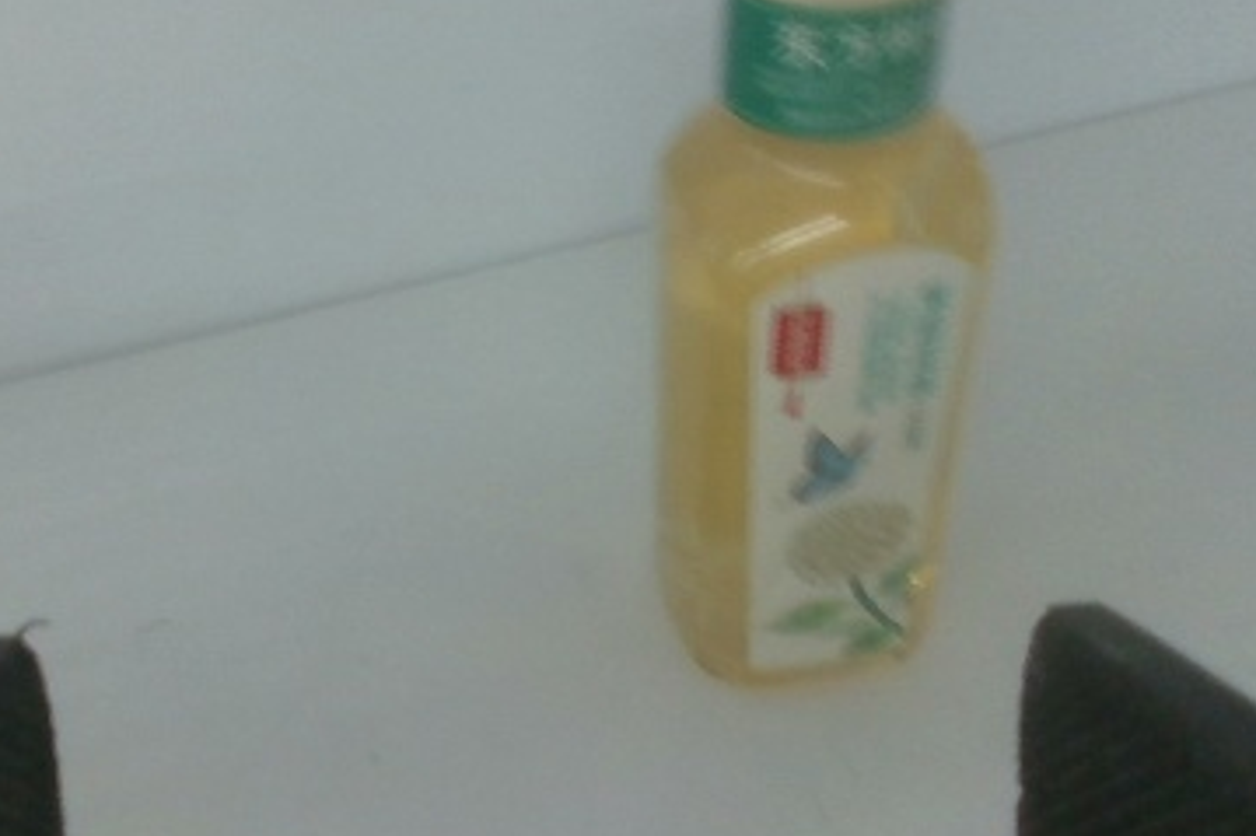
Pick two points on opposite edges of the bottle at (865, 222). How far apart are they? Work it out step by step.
True size ≈ 6.4 cm
Edges: (662, 220), (991, 224)
Size in the image = √((991 − 662)² + (224 − 220)²) = 329 px
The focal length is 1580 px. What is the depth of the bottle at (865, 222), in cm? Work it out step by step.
Depth = focal length × true size ÷ size in the image = 1580 × 6.4 ÷ 329 = 30.7 cm
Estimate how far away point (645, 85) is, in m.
0.50
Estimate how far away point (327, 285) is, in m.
0.51
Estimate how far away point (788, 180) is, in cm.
30.1
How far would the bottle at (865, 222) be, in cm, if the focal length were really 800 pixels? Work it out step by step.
Depth = focal length × true size ÷ size in the image = 800 × 6.4 ÷ 329 = 15.6 cm
